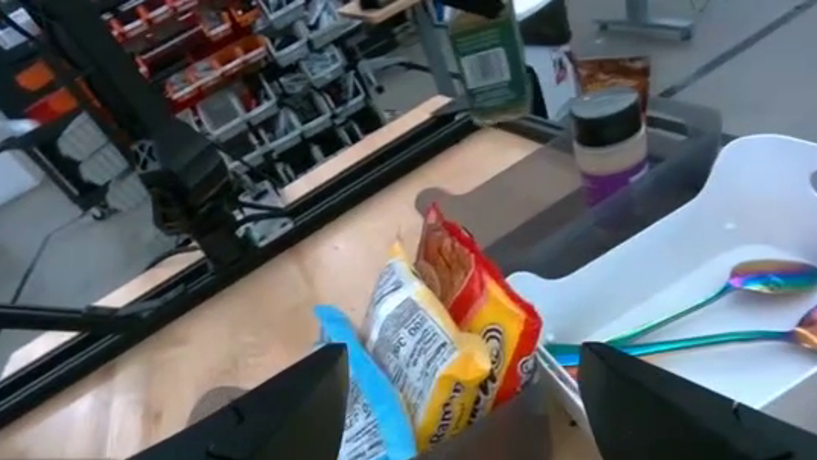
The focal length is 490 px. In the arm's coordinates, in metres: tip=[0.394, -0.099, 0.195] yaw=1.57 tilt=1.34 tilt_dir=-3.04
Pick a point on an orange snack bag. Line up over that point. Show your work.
Orange snack bag: pixel (492, 313)
Going straight down, the gripper lands: below the picture
Error right in the picture ~ -0.005 m
Error up in the picture ~ 0.103 m
Picture right, in the arm's axes = (cos(yaw), sin(yaw)) = (cos(1.57), sin(1.57)) = (0.001, 1.000)
Picture up, in the arm's axes = (-sin(yaw), cos(yaw)) = (-1.000, 0.001)
Move = error right * picture right + error up * picture up = -0.005 * (0.001, 1.000) + 0.103 * (-1.000, 0.001) = (-0.103, -0.005) m
New position = tip + move = (0.394, -0.099) + (-0.103, -0.005) = (0.291, -0.104) m
Distance to move = sqrt((-0.103)**2 + (-0.005)**2) = 0.103 m
Lined up before moving (within 0.02 m)? 0.103 >= 0.02, so no
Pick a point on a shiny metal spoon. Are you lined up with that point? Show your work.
Shiny metal spoon: pixel (775, 276)
Going straight down, the gripper lands: below the picture
Error right in the picture ~ 0.150 m
Error up in the picture ~ 0.160 m
Picture right, in the arm's axes = (cos(yaw), sin(yaw)) = (cos(1.57), sin(1.57)) = (0.001, 1.000)
Picture up, in the arm's axes = (-sin(yaw), cos(yaw)) = (-1.000, 0.001)
Move = error right * picture right + error up * picture up = 0.150 * (0.001, 1.000) + 0.160 * (-1.000, 0.001) = (-0.160, 0.150) m
New position = tip + move = (0.394, -0.099) + (-0.160, 0.150) = (0.234, 0.051) m
Distance to move = sqrt((-0.160)**2 + 0.150**2) = 0.219 m
Lined up (within 0.02 m)? 0.219 >= 0.02, so no
